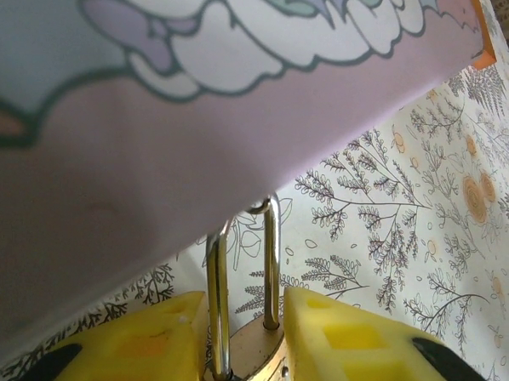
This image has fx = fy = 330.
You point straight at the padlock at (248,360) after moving 1 mm to the right and 8 mm down.
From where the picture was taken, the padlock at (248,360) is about 87 mm away.
